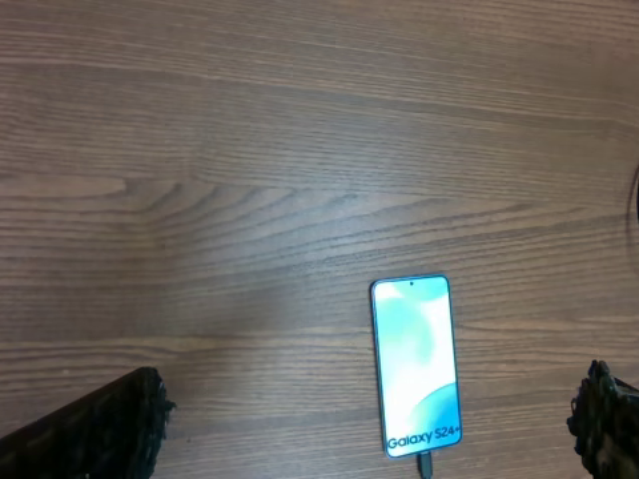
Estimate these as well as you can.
left or right from the fingertips to the phone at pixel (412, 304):
Right.
fingertips to the phone along approach axis:
259 mm.
